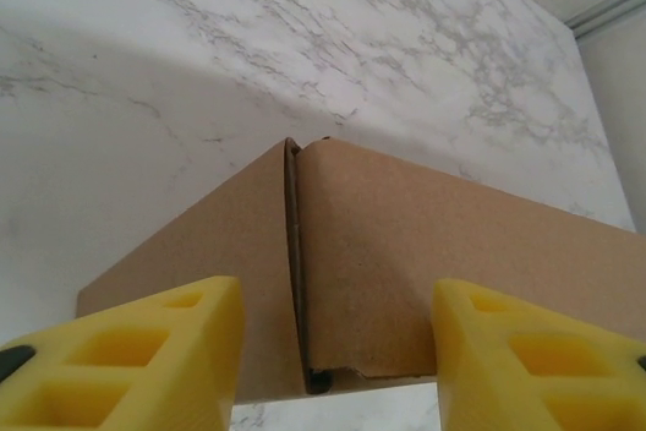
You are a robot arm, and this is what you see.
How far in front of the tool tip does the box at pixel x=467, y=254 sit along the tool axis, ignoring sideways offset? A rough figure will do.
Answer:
0.03 meters
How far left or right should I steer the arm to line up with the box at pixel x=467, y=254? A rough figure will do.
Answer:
right by 0.03 meters
